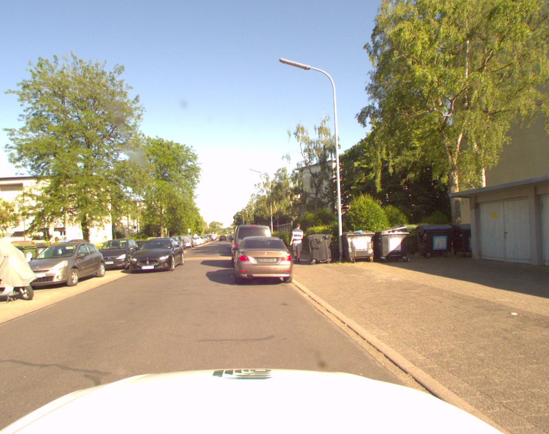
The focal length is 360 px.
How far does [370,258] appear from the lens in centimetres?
1583

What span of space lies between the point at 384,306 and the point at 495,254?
9666mm

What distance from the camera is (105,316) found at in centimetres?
638

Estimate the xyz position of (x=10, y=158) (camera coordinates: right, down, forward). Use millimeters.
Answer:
(-21728, -4742, 27419)

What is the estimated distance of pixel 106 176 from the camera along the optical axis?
32264mm

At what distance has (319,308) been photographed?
7368 millimetres

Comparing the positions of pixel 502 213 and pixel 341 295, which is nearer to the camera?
pixel 341 295

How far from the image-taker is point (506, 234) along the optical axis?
14.0m

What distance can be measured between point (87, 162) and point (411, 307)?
30162mm

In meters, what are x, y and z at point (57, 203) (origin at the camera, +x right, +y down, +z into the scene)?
(-17.62, -1.08, 27.25)

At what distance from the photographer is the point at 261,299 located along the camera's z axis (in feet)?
27.1

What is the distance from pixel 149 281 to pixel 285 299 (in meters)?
5.51

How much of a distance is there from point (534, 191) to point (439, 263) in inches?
147

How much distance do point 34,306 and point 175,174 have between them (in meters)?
64.4

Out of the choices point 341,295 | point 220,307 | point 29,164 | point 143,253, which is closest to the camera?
point 220,307

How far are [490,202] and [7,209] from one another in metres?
39.7

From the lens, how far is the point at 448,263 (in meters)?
14.2

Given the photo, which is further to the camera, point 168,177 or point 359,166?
point 168,177

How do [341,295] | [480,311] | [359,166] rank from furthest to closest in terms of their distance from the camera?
[359,166], [341,295], [480,311]

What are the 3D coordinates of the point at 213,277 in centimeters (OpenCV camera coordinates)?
(-224, 215, 1260)

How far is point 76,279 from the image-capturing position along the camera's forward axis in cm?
1155

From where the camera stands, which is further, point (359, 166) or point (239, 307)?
point (359, 166)

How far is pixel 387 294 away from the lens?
8345 millimetres
